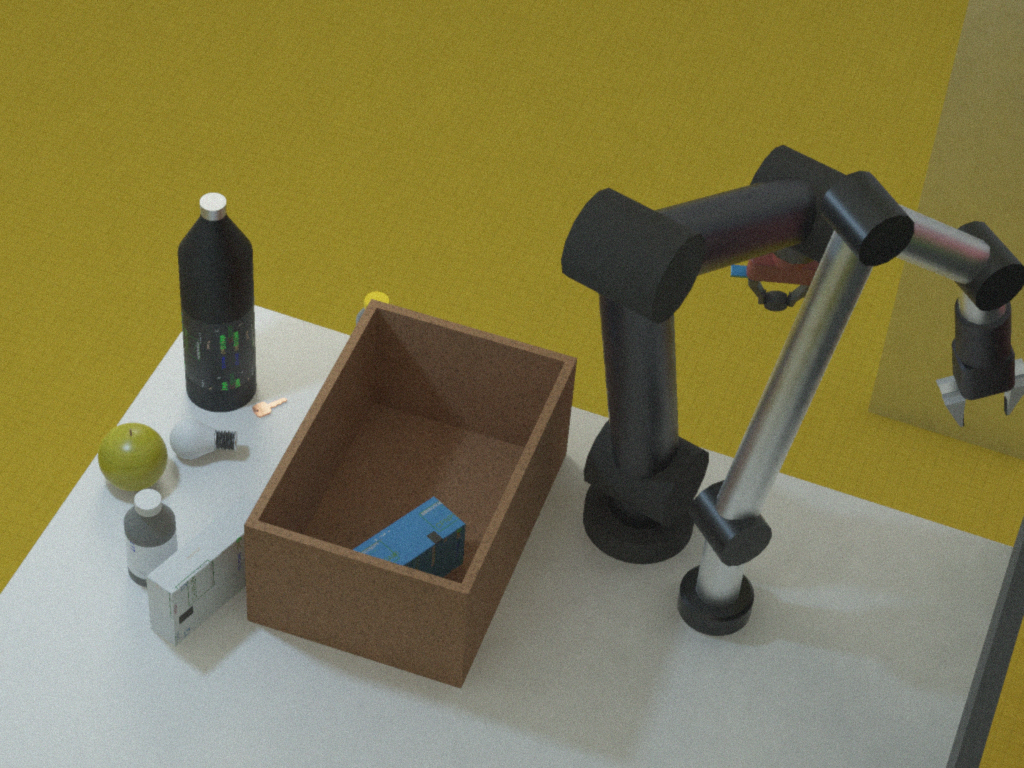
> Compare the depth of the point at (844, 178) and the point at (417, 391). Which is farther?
point at (417, 391)
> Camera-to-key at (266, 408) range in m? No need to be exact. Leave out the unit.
2.9
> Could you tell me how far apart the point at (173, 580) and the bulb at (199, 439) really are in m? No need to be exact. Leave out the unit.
0.3
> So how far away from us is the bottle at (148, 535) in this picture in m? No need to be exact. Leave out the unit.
2.7
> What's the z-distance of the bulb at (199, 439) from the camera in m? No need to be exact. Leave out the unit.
2.8
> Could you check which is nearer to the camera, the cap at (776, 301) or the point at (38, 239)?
cap at (776, 301)
